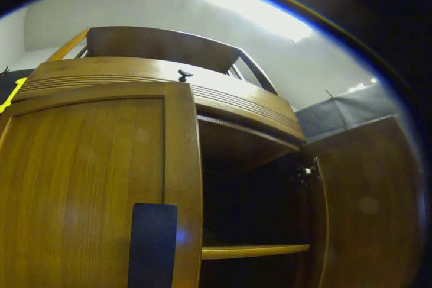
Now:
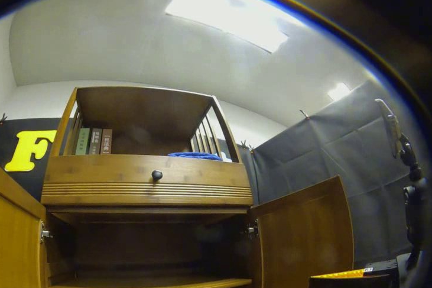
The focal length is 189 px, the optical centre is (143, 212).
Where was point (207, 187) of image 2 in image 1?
[250, 104]
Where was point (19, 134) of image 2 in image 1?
[19, 82]
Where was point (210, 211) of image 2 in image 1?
[259, 133]
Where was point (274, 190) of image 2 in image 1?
hidden
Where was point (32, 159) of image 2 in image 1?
hidden
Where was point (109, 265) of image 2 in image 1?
hidden
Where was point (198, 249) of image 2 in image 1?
[221, 210]
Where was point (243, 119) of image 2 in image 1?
hidden
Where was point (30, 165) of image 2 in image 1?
hidden
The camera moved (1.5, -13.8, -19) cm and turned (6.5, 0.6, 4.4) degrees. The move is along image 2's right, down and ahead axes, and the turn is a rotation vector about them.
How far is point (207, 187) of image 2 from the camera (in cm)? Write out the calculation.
Same point in image 1: (250, 104)
Lens distortion: too large to triangulate
Depth ≈ 46.8 cm
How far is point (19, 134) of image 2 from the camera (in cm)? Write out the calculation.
Same point in image 1: (19, 82)
Lens distortion: too large to triangulate
Depth ≈ 89.2 cm
